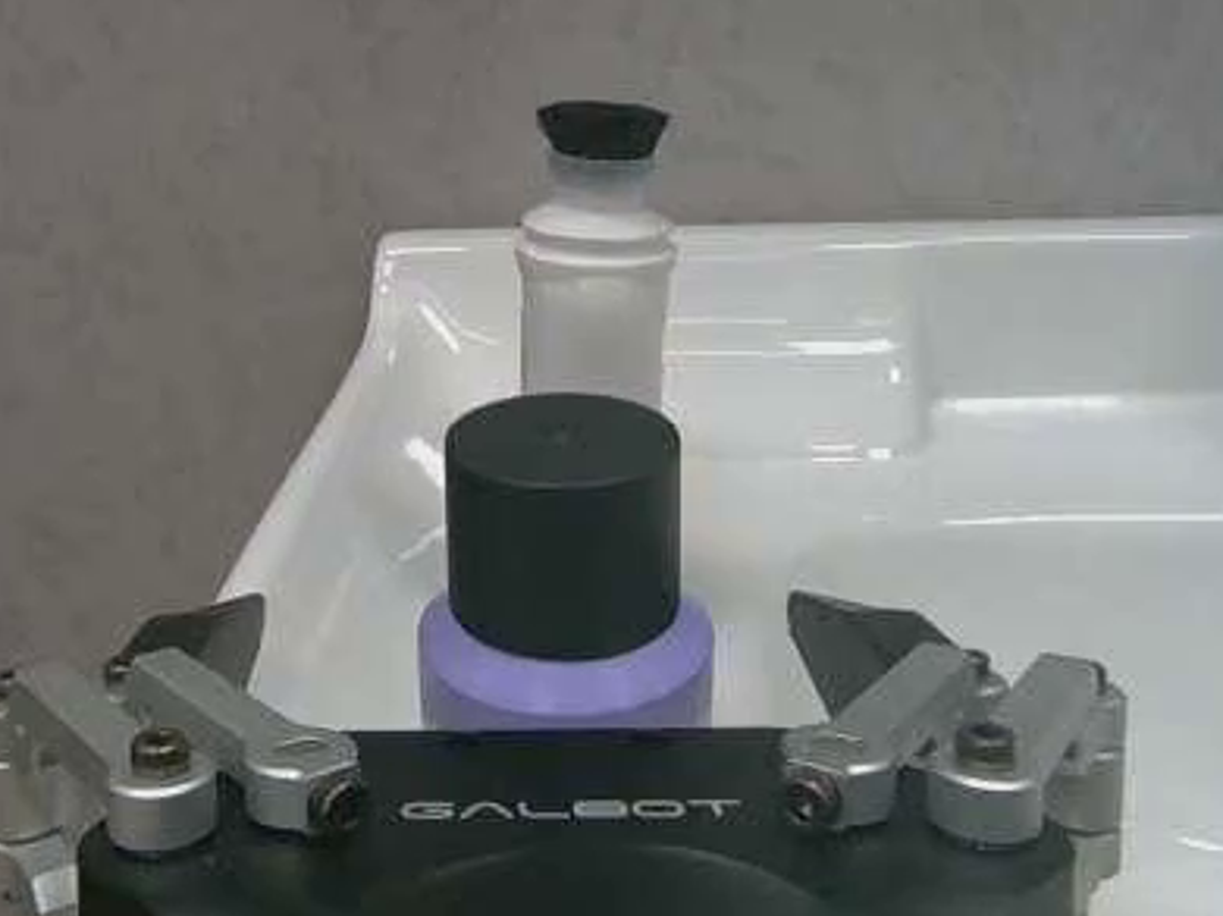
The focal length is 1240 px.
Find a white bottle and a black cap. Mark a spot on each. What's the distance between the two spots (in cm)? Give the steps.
White bottle: at (597, 252), depth ≈ 28.7 cm
Black cap: at (597, 133), depth ≈ 29.0 cm
Difference across the image ≈ 2.8 cm
Depth difference = 29.0 - 28.7 = 0.3 cm
Total distance = √(difference across the image² + depth difference²) = √(2.8² + 0.3²) = 2.8 cm
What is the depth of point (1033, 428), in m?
0.465
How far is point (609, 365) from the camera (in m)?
0.295
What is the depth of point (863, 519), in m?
0.425
